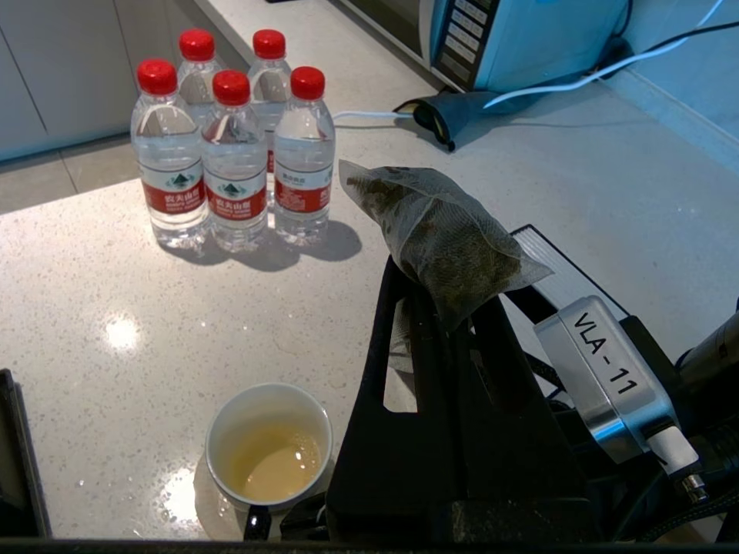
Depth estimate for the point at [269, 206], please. 618 mm
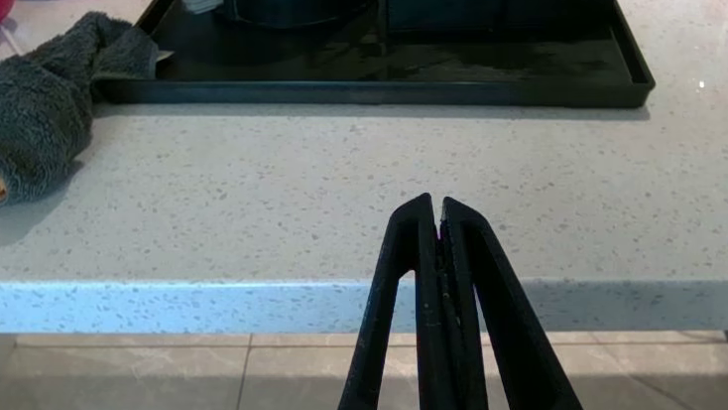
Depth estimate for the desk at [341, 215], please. 354 mm
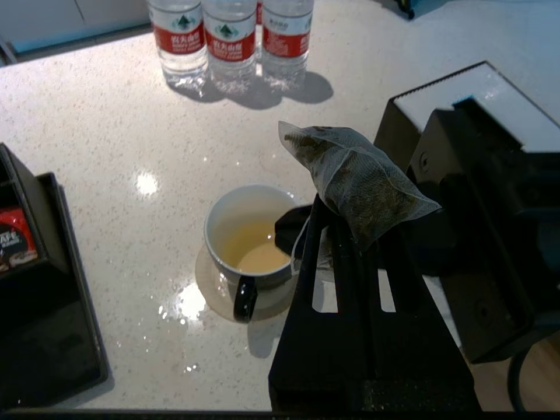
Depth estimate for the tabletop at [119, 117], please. 512 mm
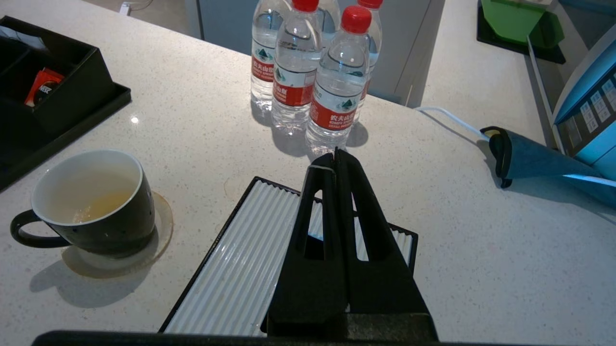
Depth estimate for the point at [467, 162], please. 490 mm
